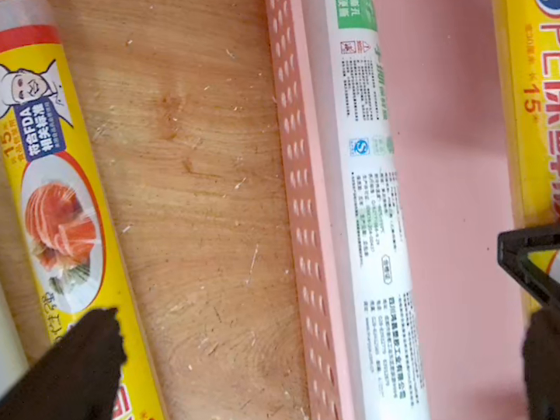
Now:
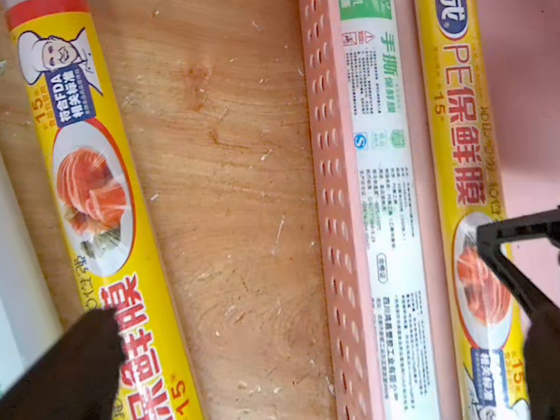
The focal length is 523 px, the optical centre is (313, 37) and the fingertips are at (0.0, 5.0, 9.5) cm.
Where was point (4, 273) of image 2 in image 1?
out of view
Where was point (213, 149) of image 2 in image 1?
[186, 179]
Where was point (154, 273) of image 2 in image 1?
[125, 308]
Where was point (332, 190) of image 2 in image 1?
[301, 225]
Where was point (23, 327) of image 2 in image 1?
out of view
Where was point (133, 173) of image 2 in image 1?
[104, 205]
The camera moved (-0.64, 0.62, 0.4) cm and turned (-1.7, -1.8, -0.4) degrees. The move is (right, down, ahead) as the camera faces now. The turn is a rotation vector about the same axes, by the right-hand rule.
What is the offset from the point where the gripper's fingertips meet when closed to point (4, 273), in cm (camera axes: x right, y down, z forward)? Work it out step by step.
In image 1: out of view, so can't triangulate
Depth ~ 22.6 cm
Right of the camera ~ -13.4 cm
Down from the camera ~ 9.6 cm
From the fingertips = (right, down, depth) - fingertips = (-13.4, 9.6, 22.6) - (0.0, 5.0, 9.5) = (-13.4, 4.6, 13.1) cm
Between the fingers? no
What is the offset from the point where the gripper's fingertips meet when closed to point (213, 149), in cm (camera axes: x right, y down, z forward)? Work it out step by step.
In image 1: (186, 179)
Lens distortion: small, but non-square pixels can throw off triangulation
Depth ~ 30.8 cm
Right of the camera ~ -5.9 cm
Down from the camera ~ 6.2 cm
From the fingertips = (right, down, depth) - fingertips = (-5.9, 6.2, 30.8) - (0.0, 5.0, 9.5) = (-5.9, 1.2, 21.3) cm
Between the fingers? no
